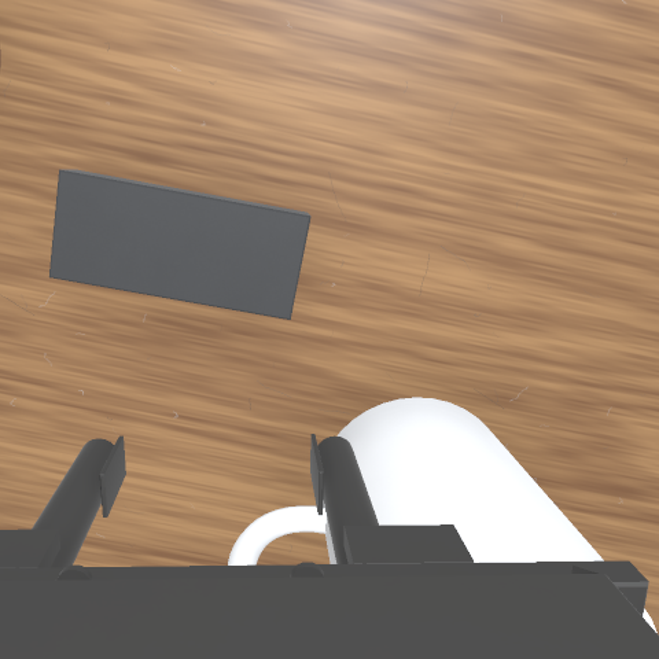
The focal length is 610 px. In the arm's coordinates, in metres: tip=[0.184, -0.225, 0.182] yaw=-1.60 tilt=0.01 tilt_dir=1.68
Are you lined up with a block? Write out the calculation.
Block: at (177, 243)
Going straight down, the gripper lands at: (235, 341)
Offset right in the image ≈ -0.018 m
Offset up in the image ≈ 0.042 m
Image right, in the arm's axes = (cos(yaw), sin(yaw)) = (cos(-1.60), sin(-1.60)) = (-0.029, -1.000)
Image up, in the arm's axes = (-sin(yaw), cos(yaw)) = (1.000, -0.029)
Move = offset right × image right + offset up × image up = -0.018 × (-0.029, -1.000) + 0.042 × (1.000, -0.029) = (0.043, 0.017) m
Goal = tip + move = (0.184, -0.225) + (0.043, 0.017) = (0.227, -0.208) m
Distance to move = √(0.043² + 0.017²) = 0.046 m
Lined up (within 0.02 m)? 0.046 ≥ 0.02, so no
